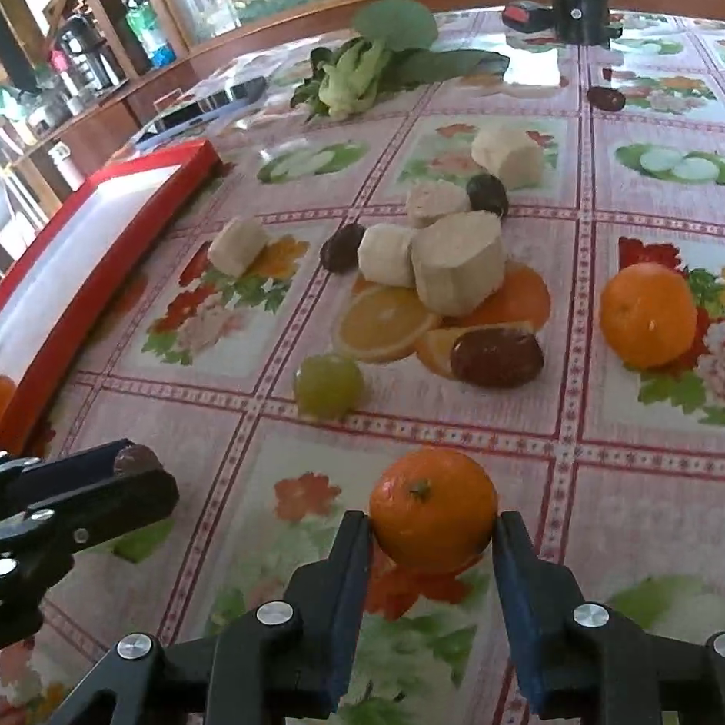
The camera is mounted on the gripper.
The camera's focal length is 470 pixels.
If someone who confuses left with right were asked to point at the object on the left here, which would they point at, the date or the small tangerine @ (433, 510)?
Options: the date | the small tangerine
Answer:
the small tangerine
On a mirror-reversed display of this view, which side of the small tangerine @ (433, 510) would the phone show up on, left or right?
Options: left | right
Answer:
right
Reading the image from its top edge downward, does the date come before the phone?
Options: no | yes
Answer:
no
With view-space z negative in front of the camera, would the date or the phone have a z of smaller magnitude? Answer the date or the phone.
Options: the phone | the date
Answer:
the date
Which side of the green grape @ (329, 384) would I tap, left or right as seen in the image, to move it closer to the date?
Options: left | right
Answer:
right
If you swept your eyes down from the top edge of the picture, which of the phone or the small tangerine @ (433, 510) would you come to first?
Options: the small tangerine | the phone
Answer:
the phone
